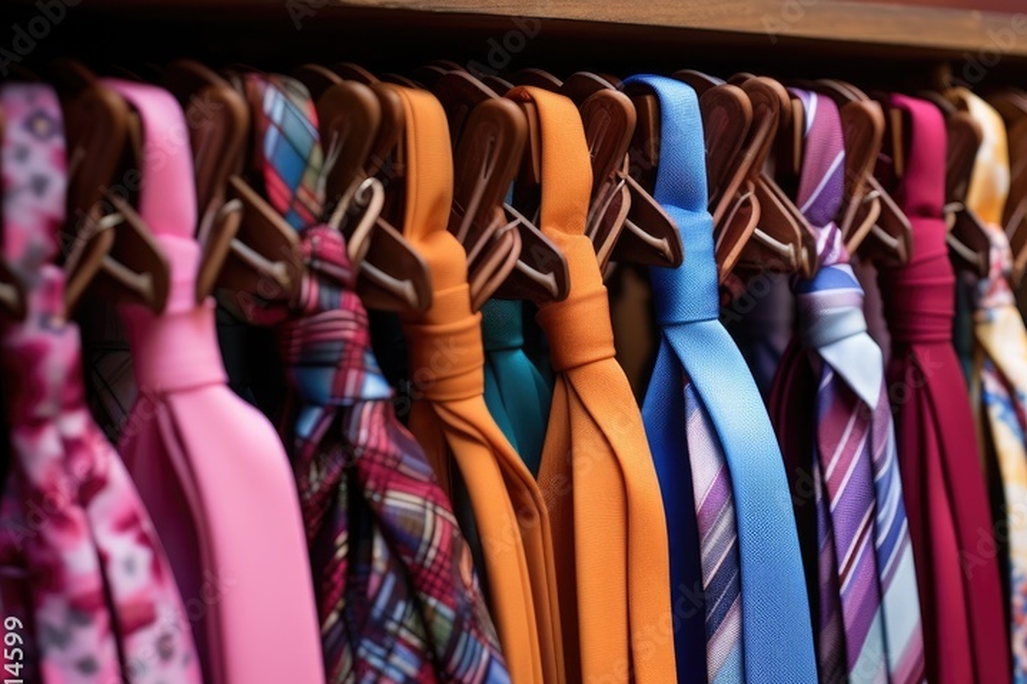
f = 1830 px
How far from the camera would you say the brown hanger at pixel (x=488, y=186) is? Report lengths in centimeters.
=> About 112.1 cm
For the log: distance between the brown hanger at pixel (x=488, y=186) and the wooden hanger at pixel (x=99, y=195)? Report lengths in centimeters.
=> About 22.9 cm
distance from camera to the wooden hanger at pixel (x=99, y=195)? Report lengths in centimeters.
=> About 102.1 cm
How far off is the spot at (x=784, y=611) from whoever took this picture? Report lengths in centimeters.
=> About 117.5 cm
